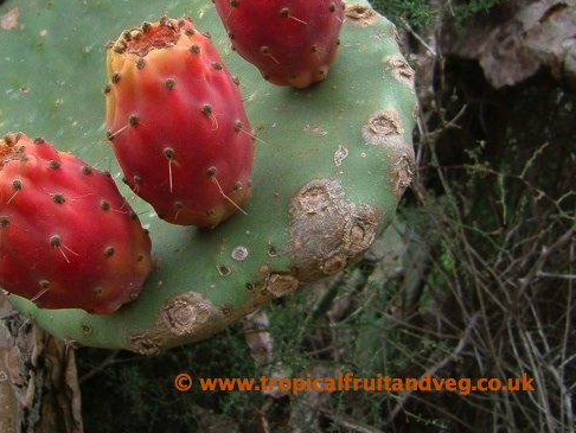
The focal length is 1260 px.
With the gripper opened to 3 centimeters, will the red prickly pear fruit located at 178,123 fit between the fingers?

No

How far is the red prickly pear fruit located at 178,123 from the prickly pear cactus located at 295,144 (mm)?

Just about 67 millimeters.

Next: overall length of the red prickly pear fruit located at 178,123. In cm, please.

My estimate is 7.5 centimeters.

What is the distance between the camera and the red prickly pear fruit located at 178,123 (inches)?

It's 17.1 inches away.

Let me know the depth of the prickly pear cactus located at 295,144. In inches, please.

Looks like 19.1 inches.

